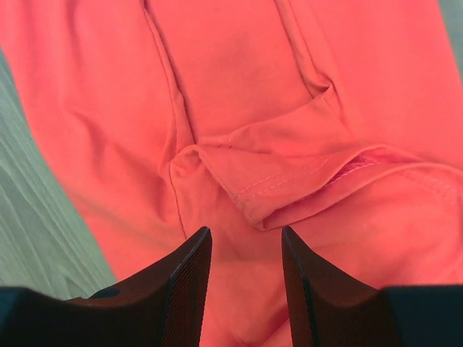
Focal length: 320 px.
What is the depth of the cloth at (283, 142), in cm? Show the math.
Real size: about 24.1 cm
Edge pixels: (81, 213), (460, 81)
Apparent size = sqrt((460 - 81)^2 + (213 - 81)^2) = 401 px
Distance = focal length * real size / apparent size = 320 * 24.1 / 401 = 19.2 cm
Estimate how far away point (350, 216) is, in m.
0.177
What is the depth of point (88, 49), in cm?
18.3
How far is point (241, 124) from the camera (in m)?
0.187
